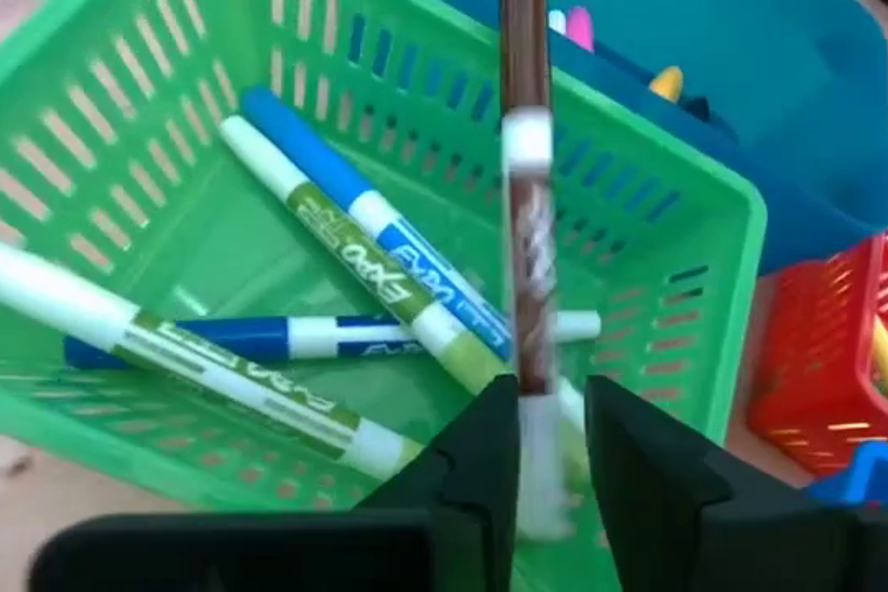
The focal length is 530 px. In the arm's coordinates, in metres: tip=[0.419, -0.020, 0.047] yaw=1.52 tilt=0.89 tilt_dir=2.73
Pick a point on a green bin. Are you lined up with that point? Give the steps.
Green bin: at (673, 214)
Where the gripper would land if lowered straight down: (545, 394)
Error right in the picture ≈ 0.042 m
Error up in the picture ≈ 0.055 m
Picture right, in the arm's axes = (cos(yaw), sin(yaw)) = (cos(1.52), sin(1.52)) = (0.051, 0.999)
Picture up, in the arm's axes = (-sin(yaw), cos(yaw)) = (-0.999, 0.051)
Move = error right × picture right + error up × picture up = 0.042 × (0.051, 0.999) + 0.055 × (-0.999, 0.051) = (-0.053, 0.045) m
New position = tip + move = (0.419, -0.020) + (-0.053, 0.045) = (0.366, 0.025) m
Distance to move = √((-0.053)² + 0.045²) = 0.070 m
Lined up (within 0.02 m)? 0.070 ≥ 0.02, so no
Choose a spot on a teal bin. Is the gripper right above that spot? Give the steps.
Teal bin: at (755, 99)
Where the gripper would land if lowered straight down: (545, 394)
Error right in the picture ≈ 0.124 m
Error up in the picture ≈ 0.157 m
Picture right, in the arm's axes = (cos(yaw), sin(yaw)) = (cos(1.52), sin(1.52)) = (0.051, 0.999)
Picture up, in the arm's axes = (-sin(yaw), cos(yaw)) = (-0.999, 0.051)
Move = error right × picture right + error up × picture up = 0.124 × (0.051, 0.999) + 0.157 × (-0.999, 0.051) = (-0.151, 0.132) m
New position = tip + move = (0.419, -0.020) + (-0.151, 0.132) = (0.268, 0.112) m
Distance to move = √((-0.151)² + 0.132²) = 0.201 m
Lined up (within 0.02 m)? 0.201 ≥ 0.02, so no
